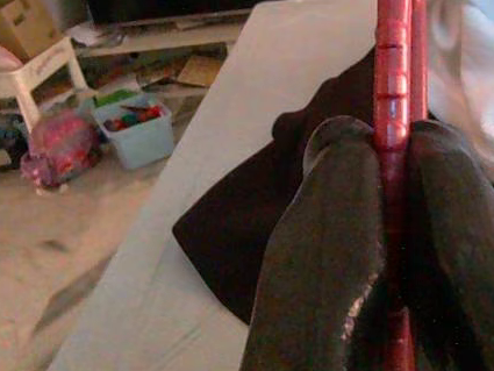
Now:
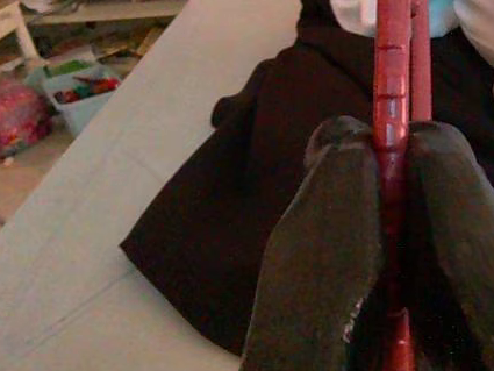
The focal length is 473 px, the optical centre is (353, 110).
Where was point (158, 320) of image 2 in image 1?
hidden
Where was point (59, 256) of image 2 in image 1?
[166, 280]
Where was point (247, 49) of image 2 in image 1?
[305, 77]
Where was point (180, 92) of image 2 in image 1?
[250, 121]
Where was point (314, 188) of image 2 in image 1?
on the gripper
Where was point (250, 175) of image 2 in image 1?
hidden
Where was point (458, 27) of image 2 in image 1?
out of view
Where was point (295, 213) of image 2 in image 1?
on the gripper
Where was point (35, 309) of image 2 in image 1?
[154, 330]
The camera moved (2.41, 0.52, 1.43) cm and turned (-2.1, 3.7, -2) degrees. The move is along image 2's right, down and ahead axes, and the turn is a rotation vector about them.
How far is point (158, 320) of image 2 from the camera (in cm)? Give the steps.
In image 1: hidden, so can't triangulate
Depth ≈ 18.5 cm
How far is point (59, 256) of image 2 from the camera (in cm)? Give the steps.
In image 1: (166, 280)
Lens distortion: small
With the camera's turn undone = (166, 280) rotated by (2.1, -3.7, 2) degrees = (127, 258)
Parallax in x = 127 - 59 = 68 px
Pixels from centre = 127 - 353 = -226 px
Depth = (focal length · move right - pixels from centre · move ahead) / parallax = (473 · 2.41 - (-226) · 1.43) / 68 = (1139.93 - (-323.18)) / 68 = 1463.11 / 68 = 21.5 cm
